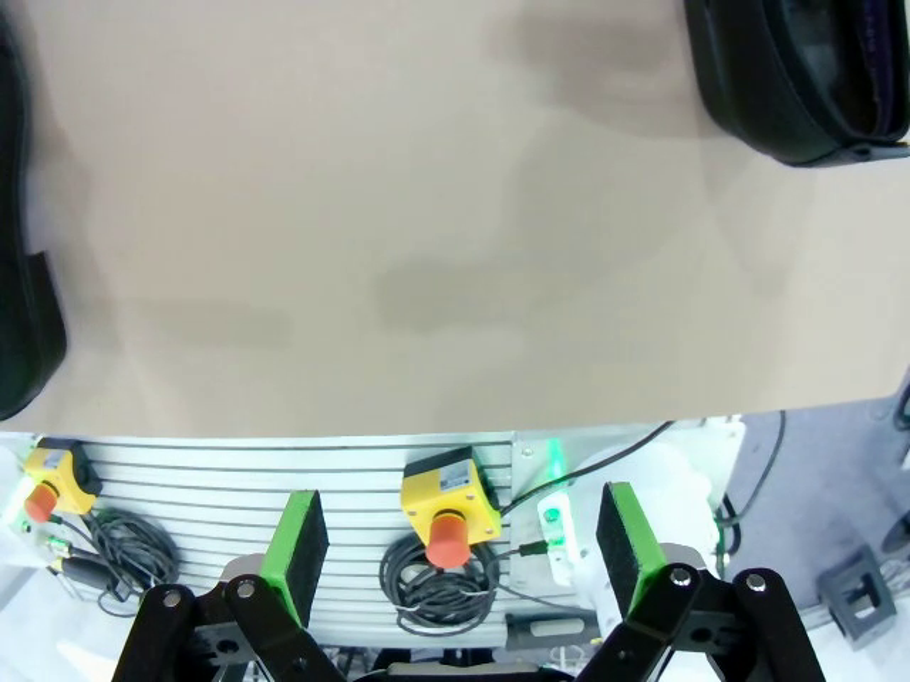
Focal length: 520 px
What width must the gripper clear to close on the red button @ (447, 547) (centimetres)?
3.2 cm
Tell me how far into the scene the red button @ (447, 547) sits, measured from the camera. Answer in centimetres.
42.1 cm
